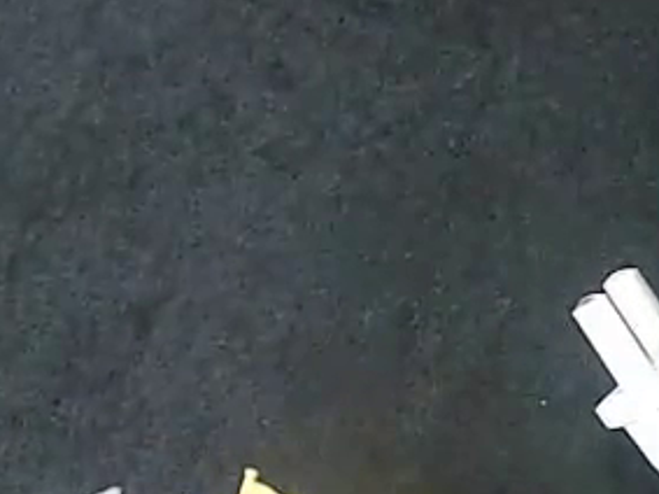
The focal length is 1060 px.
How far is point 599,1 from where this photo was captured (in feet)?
0.671

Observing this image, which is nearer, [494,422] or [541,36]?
[494,422]

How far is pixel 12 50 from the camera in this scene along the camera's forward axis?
0.658 ft

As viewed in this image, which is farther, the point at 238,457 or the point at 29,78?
the point at 29,78

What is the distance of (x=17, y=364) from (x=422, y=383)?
0.071 meters

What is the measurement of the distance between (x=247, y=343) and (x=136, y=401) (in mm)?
22

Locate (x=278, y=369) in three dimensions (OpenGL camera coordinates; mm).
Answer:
(-9, -21, -184)

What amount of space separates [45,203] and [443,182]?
2.83 inches

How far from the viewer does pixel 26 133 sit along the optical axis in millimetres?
196

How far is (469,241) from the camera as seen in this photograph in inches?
7.52

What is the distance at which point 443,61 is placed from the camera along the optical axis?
0.201m

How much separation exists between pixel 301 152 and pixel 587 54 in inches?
2.10

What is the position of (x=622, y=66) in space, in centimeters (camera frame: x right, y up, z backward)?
(5.1, 3.1, -20.1)

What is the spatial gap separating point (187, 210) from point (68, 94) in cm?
3.3

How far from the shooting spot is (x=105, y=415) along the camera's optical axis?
18.0 cm

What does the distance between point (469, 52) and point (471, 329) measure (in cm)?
5.1

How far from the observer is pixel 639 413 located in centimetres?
17.2

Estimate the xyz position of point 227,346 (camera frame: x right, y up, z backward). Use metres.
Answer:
(-0.018, -0.017, -0.185)

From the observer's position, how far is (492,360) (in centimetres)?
18.5

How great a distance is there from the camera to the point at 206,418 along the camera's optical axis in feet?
0.593
